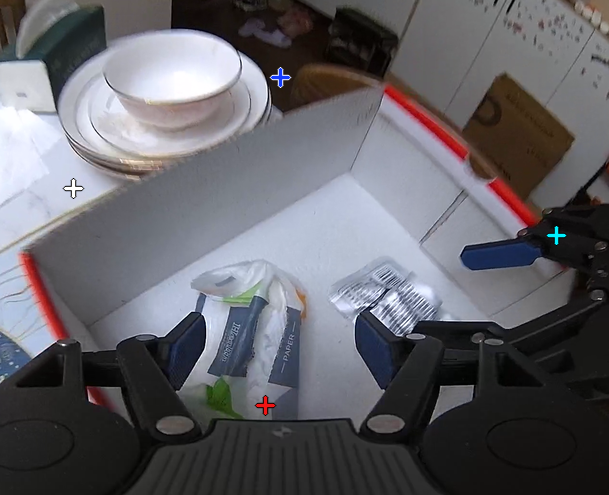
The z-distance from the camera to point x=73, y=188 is 27.1cm.
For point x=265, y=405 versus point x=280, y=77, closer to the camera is point x=265, y=405.
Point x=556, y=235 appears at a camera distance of 17.8cm.
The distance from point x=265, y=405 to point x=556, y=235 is 19.7cm.
